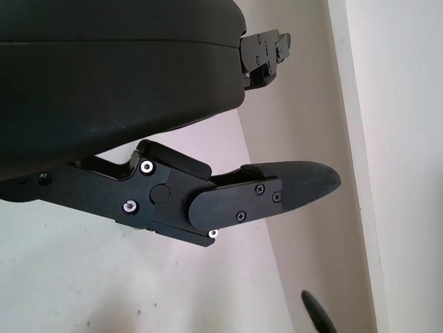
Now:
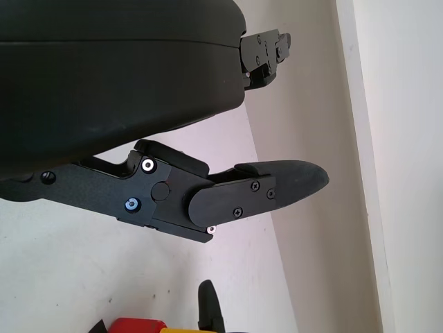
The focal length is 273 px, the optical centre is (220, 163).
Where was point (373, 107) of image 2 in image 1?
[365, 103]
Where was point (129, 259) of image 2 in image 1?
[110, 276]
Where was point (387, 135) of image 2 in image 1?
[380, 131]
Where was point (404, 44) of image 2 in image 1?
[396, 37]
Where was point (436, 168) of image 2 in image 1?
[428, 163]
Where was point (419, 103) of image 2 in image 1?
[412, 98]
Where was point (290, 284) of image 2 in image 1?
[283, 281]
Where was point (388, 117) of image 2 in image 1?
[380, 112]
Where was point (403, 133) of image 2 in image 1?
[395, 129]
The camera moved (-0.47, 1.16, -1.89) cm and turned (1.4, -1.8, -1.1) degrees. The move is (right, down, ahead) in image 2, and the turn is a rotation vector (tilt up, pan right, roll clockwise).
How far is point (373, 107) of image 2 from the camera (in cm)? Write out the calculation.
In image 1: (365, 103)
Lens distortion: small
Corrected for the turn = (365, 103) rotated by (-1.4, 1.8, 1.1) degrees = (377, 112)
Parallax in y = 112 - 107 = 5 px, too small to triangulate
Depth by eye ≈ 49.6 cm
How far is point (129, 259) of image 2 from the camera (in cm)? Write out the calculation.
In image 1: (110, 276)
Lens distortion: small
Corrected for the turn = (110, 276) rotated by (-1.4, 1.8, 1.1) degrees = (117, 280)
Parallax in y = 280 - 259 = 21 px
Pixels from centre = 280 - 163 = 117 px
Depth = (focal length × move down - pixels from centre × move ahead) / parallax = (273 × 1.16 - 117 × (-1.89)) / 21 = (316.68 - (-221.13)) / 21 = 537.81 / 21 = 25.6 cm
